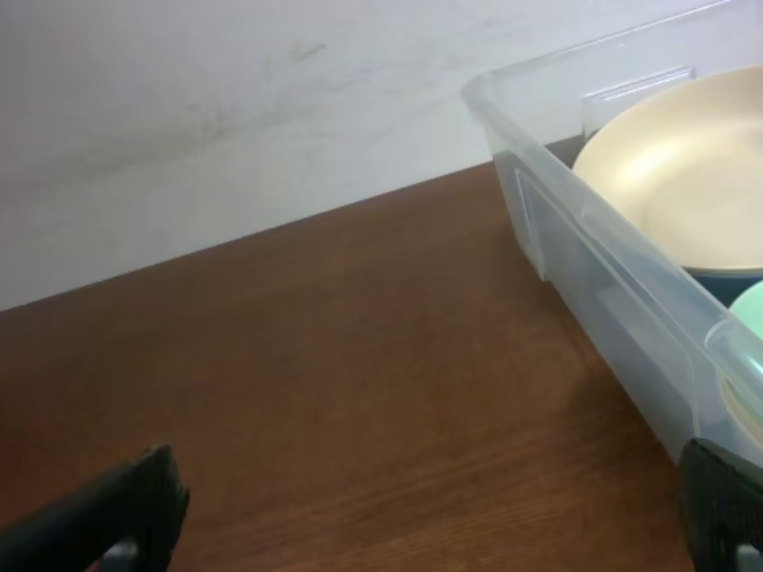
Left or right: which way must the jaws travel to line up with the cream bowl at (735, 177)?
Right.
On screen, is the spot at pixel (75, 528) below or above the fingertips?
Below.
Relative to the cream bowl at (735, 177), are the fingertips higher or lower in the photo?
Lower.
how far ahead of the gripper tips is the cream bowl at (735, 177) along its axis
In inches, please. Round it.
Roughly 12in.
